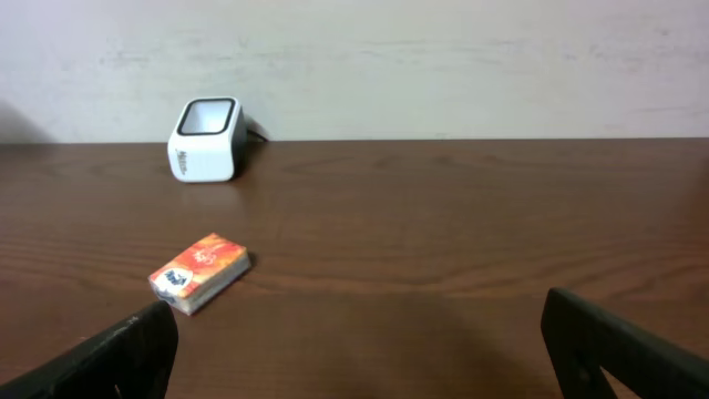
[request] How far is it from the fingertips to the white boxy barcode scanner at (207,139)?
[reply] 441 millimetres, roughly.
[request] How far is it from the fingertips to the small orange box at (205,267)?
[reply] 252 millimetres, roughly.
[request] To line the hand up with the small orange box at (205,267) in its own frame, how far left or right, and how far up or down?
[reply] In the end effector's frame, pointing the fingers straight at the small orange box at (205,267) calls for a shift of 128 millimetres to the left and 113 millimetres down.
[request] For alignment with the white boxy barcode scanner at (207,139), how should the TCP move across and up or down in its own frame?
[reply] Go 193 millimetres to the left and 55 millimetres down.
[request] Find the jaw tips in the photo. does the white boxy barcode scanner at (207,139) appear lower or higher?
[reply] The white boxy barcode scanner at (207,139) is higher in the photo.
